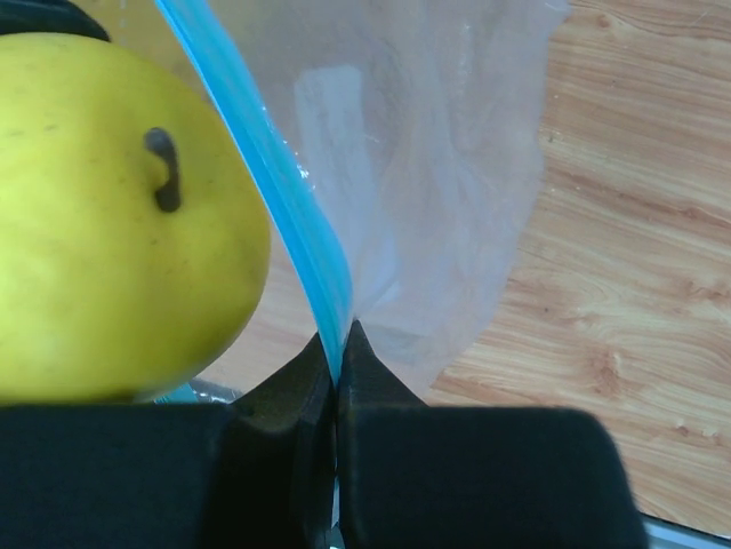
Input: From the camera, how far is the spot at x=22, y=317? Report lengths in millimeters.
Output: 71 mm
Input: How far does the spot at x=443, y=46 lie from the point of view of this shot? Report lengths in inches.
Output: 13.3 in
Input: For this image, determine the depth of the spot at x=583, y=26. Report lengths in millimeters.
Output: 326 mm
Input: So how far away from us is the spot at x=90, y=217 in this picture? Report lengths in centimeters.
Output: 7.5 cm
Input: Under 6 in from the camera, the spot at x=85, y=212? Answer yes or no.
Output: yes
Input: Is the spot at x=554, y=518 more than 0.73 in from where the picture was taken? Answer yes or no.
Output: yes
